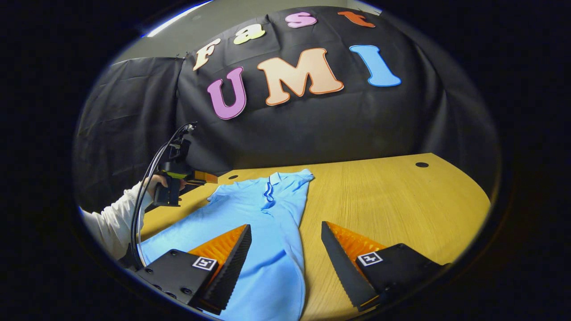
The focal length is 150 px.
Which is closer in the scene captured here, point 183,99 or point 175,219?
point 175,219

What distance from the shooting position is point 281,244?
0.207 meters

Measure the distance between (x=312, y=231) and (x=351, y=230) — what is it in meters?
0.070

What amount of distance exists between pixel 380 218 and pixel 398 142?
1.518ft

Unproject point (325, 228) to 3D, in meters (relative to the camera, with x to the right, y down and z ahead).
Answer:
(0.041, 0.076, 0.131)

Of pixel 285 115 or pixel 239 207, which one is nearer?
pixel 239 207

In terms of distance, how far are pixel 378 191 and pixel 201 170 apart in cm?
104.0

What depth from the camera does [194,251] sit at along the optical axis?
0.072 m

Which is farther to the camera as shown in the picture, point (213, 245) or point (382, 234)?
point (382, 234)

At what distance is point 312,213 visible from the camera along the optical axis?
11.22 inches

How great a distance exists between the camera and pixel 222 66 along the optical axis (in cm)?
60.0

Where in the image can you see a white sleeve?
[113, 220]

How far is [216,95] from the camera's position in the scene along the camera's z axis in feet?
2.209

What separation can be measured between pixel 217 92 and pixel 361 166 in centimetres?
86.0

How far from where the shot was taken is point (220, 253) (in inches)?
3.03

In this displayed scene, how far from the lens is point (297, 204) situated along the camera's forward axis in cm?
32.0

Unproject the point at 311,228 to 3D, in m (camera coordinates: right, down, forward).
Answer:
(0.047, 0.135, 0.239)

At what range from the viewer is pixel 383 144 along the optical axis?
501mm

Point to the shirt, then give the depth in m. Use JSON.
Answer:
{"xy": [263, 223], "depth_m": 0.283}
